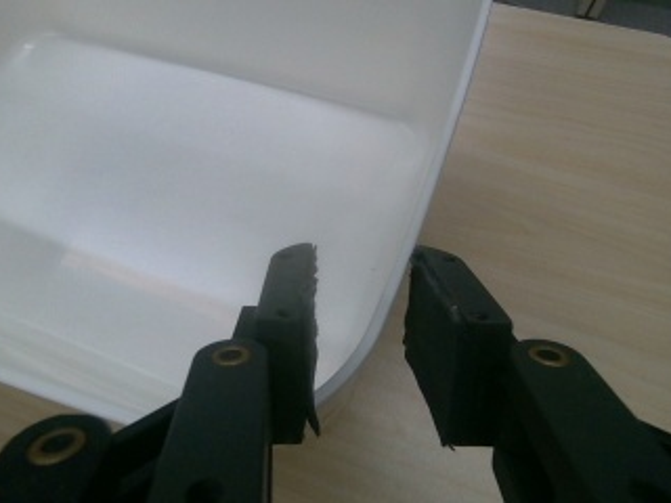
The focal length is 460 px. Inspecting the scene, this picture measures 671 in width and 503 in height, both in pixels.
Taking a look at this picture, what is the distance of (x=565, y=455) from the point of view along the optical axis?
0.182ft

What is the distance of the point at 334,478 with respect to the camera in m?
0.167

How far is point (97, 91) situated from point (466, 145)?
0.225 m

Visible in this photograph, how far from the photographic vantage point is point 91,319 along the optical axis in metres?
0.205

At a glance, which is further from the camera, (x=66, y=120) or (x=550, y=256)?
(x=66, y=120)

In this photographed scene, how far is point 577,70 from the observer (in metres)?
0.280

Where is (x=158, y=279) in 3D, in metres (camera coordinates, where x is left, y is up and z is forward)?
(0.085, -0.014, 0.216)

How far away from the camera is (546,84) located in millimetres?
273

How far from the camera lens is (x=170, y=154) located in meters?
0.255

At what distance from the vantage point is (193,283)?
0.215 metres

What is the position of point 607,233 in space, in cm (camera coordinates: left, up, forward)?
(-13.0, 0.9, 22.1)

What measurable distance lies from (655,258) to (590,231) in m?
0.030

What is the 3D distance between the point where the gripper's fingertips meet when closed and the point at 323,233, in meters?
0.118

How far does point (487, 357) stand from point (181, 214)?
0.193m

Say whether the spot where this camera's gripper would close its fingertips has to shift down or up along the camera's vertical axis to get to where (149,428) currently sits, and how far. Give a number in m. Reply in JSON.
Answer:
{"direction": "down", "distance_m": 0.019}

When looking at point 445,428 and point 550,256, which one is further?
point 550,256

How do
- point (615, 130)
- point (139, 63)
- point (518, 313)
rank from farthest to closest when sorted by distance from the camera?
point (139, 63)
point (615, 130)
point (518, 313)

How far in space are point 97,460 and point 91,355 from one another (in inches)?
6.40

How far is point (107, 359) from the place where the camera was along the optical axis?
0.639 feet

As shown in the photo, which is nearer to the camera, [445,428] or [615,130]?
[445,428]

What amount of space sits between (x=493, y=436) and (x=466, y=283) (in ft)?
0.091

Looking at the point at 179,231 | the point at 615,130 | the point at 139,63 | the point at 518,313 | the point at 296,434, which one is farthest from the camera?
the point at 139,63

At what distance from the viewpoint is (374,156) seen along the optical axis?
0.252m

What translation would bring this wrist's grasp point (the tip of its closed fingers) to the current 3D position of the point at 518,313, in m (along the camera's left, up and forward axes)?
(-0.074, -0.020, 0.088)

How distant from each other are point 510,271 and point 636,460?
16.3cm

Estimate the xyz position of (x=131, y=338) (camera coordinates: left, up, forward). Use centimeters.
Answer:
(9.2, -3.9, 20.1)

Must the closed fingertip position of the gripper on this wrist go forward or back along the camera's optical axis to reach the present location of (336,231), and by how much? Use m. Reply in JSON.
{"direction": "forward", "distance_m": 0.117}
